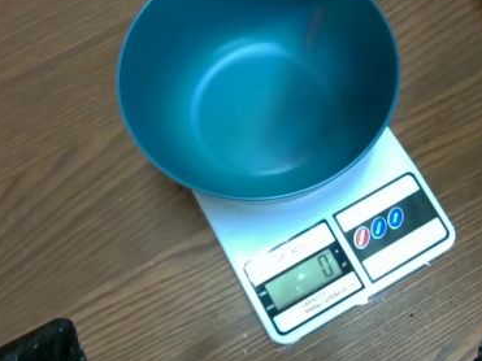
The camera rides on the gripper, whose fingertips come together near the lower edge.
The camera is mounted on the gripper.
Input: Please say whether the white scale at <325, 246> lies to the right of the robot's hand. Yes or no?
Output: Yes
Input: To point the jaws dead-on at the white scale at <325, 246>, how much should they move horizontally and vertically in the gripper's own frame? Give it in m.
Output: Right 0.027 meters, then down 0.092 meters
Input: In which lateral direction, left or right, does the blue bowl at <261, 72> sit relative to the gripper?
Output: Left
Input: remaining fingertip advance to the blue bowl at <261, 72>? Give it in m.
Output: Approximately 0.254 meters
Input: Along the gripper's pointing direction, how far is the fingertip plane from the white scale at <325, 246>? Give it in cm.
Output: Approximately 18.2 centimeters
